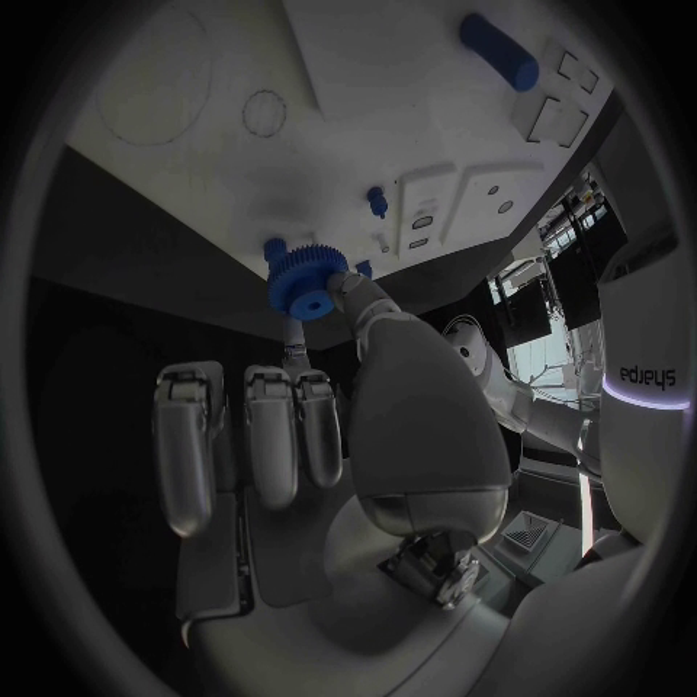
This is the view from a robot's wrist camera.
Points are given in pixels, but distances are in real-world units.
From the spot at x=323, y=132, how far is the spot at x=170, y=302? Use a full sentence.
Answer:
The spot at x=323, y=132 and the spot at x=170, y=302 sit about 22.5 centimetres from each other.
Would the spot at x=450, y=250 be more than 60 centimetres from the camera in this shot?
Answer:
no
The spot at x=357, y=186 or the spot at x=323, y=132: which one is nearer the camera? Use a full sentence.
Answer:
For the spot at x=357, y=186 versus the spot at x=323, y=132, closer to the camera is the spot at x=323, y=132.
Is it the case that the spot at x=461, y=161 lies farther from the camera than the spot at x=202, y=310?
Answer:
no
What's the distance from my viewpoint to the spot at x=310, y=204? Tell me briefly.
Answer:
The spot at x=310, y=204 sits 13.8 centimetres from the camera.
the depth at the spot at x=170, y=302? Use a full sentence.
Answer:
The camera is separated from the spot at x=170, y=302 by 17.9 centimetres.
